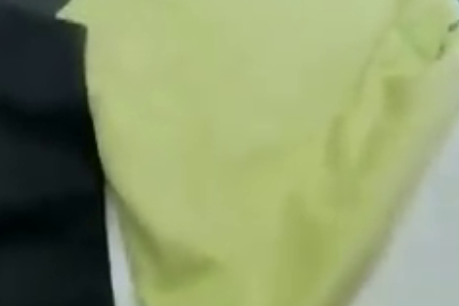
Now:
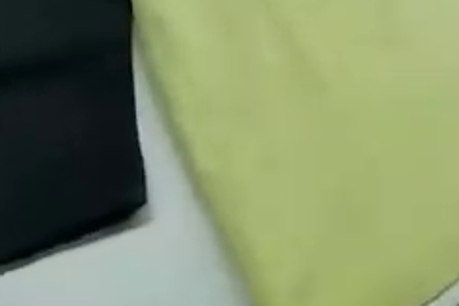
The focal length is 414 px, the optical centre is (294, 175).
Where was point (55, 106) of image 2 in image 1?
[26, 268]
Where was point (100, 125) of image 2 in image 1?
[69, 291]
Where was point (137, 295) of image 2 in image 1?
out of view
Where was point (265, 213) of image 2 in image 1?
out of view
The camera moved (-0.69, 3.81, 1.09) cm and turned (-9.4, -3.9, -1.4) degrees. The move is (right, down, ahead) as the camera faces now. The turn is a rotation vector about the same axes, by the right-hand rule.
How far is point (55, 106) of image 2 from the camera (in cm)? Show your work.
Match in image 1: (26, 268)
Lens distortion: too large to triangulate
Estimated depth ≈ 13.9 cm
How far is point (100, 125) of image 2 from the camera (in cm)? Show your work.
Match in image 1: (69, 291)
Lens distortion: too large to triangulate
Estimated depth ≈ 14.1 cm
